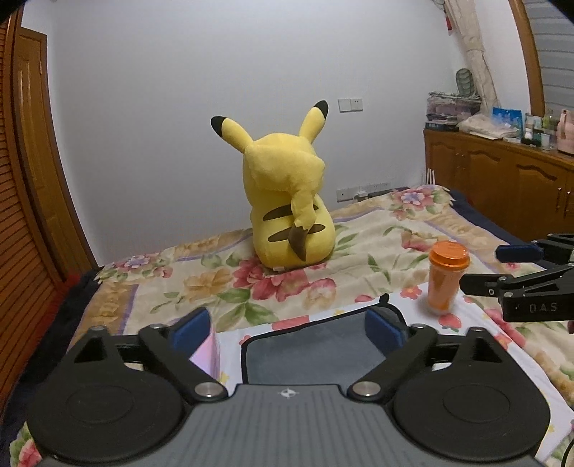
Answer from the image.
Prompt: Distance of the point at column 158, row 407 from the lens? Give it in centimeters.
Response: Somewhere near 4.8 centimetres.

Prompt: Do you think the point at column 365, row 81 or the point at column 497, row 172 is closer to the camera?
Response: The point at column 497, row 172 is nearer.

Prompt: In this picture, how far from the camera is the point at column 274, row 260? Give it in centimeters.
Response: I'd say 70.4 centimetres.

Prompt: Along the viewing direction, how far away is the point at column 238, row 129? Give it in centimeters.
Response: 71.2 centimetres from the camera.

